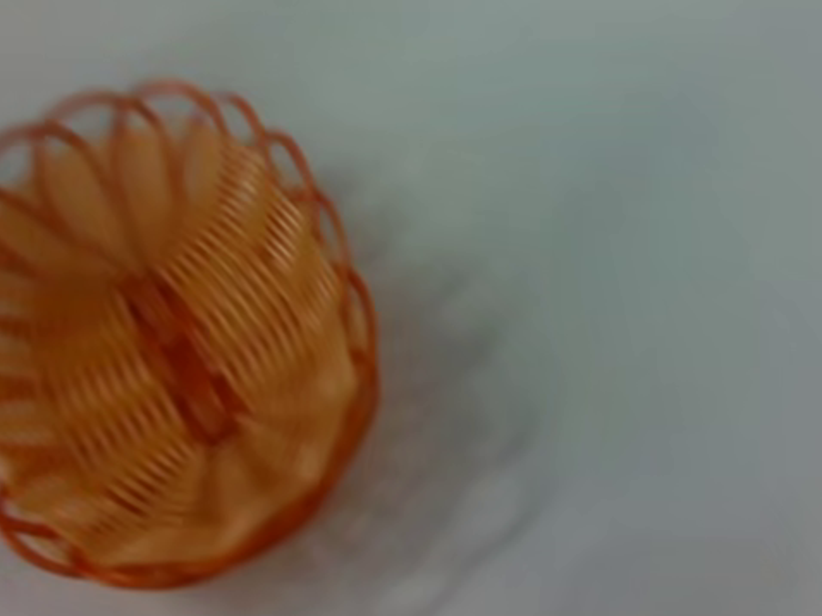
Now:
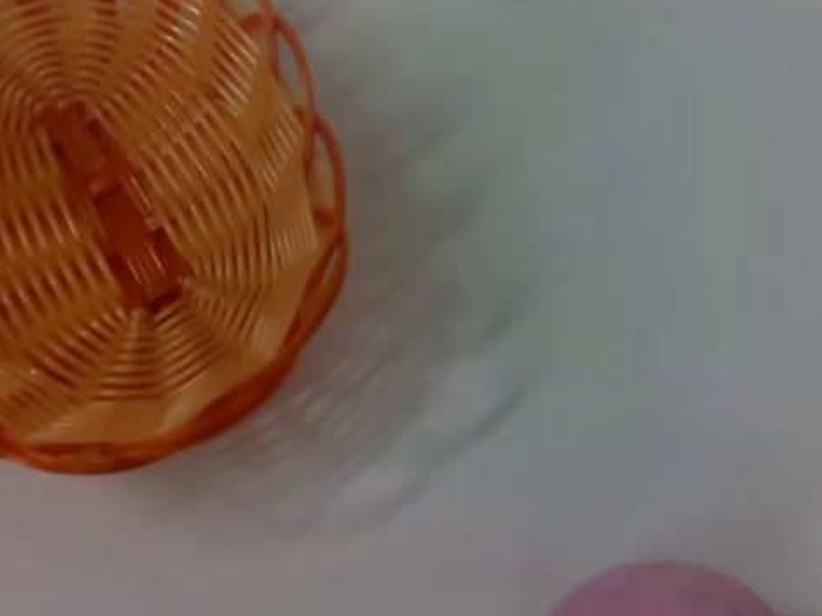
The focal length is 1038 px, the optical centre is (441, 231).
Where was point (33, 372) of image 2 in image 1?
[109, 504]
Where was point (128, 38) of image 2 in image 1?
[194, 214]
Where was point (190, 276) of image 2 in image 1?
[245, 413]
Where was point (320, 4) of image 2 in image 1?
[358, 174]
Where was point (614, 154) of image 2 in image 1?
[618, 286]
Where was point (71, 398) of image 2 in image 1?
[142, 524]
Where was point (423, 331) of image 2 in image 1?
[451, 453]
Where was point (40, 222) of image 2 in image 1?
[117, 373]
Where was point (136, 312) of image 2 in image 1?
[200, 448]
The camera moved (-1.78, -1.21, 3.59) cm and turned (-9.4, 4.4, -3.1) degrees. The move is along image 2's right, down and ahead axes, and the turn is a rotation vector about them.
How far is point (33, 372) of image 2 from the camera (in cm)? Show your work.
In image 1: (109, 504)
Lens distortion: small
Without the rotation = (109, 504) rotated by (9.4, -4.4, 3.1) degrees = (19, 313)
Shift in y = 313 - 372 = -59 px
Pixels from centre = 313 - 231 = 82 px
Depth = (focal length * move down - pixels from centre * move ahead) / shift = (1038 * (-1.21) - 82 * 3.59) / (-59) = (-1255.98 - 294.38) / (-59) = -1550.36 / (-59) = 26.3 cm
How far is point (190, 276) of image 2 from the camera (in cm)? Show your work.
In image 1: (245, 413)
Lens distortion: small
Without the rotation = (245, 413) rotated by (9.4, -4.4, 3.1) degrees = (159, 230)
Shift in y = 230 - 276 = -46 px
Pixels from centre = 230 - 231 = -1 px
Depth = (focal length * move down - pixels from centre * move ahead) / shift = (1038 * (-1.21) - (-1) * 3.59) / (-46) = (-1255.98 - (-3.59)) / (-46) = -1252.39 / (-46) = 27.2 cm
